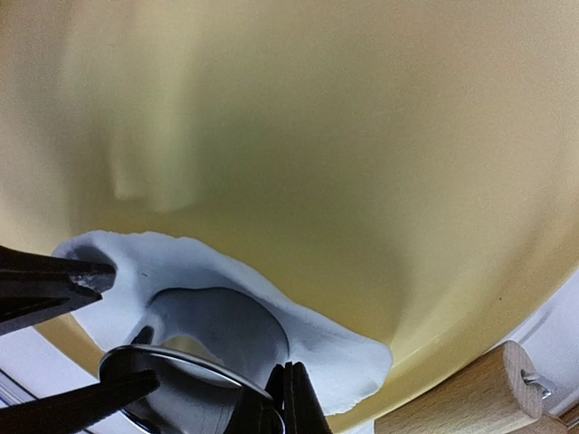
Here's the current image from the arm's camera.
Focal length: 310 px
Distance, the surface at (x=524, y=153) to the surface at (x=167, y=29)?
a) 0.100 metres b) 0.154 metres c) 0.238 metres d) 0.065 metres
a)
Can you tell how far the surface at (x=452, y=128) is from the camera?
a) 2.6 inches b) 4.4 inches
a)
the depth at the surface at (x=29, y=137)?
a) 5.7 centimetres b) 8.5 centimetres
b)
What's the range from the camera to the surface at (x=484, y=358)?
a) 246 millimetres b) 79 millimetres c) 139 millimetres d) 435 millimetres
b)
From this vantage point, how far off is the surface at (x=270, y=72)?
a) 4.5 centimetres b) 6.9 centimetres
b)
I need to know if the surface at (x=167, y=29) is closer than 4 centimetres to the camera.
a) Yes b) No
b)
